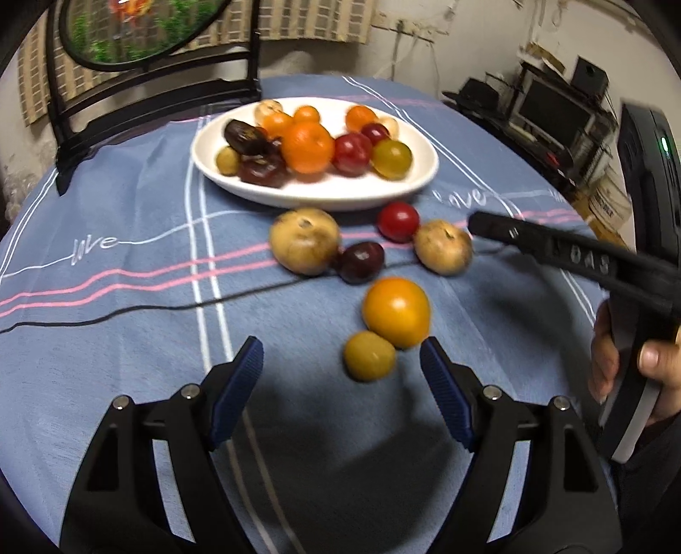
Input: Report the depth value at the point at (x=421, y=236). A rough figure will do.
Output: 18 cm
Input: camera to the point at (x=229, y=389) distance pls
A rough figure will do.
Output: 8 cm
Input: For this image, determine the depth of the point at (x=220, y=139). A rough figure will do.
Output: 24 cm
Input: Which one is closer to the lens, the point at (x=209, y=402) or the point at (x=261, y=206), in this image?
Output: the point at (x=209, y=402)
